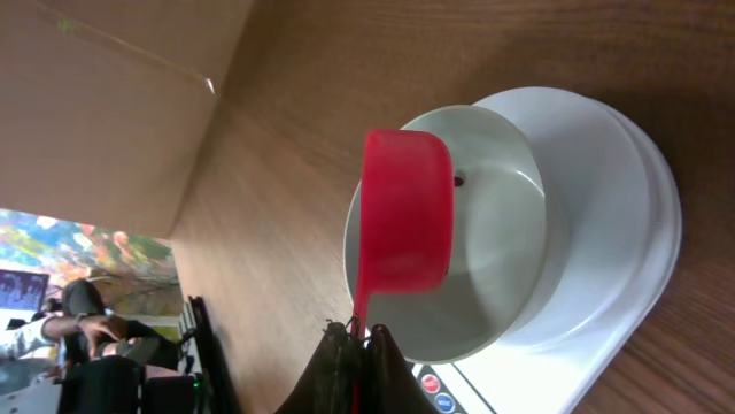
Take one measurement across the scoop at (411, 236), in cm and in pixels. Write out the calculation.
Physical size ≈ 2.4 cm
Edges: (361, 233), (451, 239)
Size in the image = √((451 − 361)² + (239 − 233)²) = 90 px
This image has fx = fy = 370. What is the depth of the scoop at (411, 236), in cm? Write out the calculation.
Distance = focal length × physical size ÷ size in the image = 370 × 2.4 ÷ 90 = 9.9 cm
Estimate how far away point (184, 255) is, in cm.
78.2
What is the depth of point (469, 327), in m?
0.186
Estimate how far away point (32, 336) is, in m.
1.365
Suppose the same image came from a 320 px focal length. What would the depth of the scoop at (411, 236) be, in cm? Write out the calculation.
Distance = focal length × physical size ÷ size in the image = 320 × 2.4 ÷ 90 = 8.5 cm
